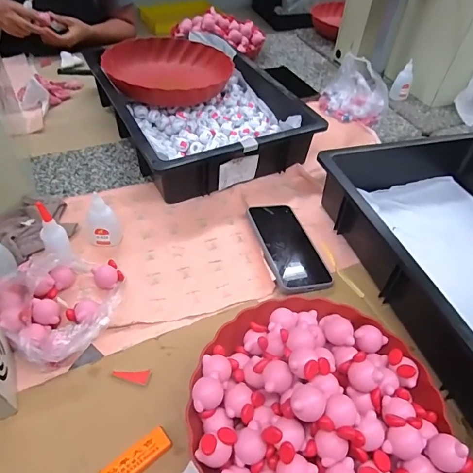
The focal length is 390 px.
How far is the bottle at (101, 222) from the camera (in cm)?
53.7
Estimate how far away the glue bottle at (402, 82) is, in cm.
89.1
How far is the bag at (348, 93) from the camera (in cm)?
85.9
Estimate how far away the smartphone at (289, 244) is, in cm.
56.4
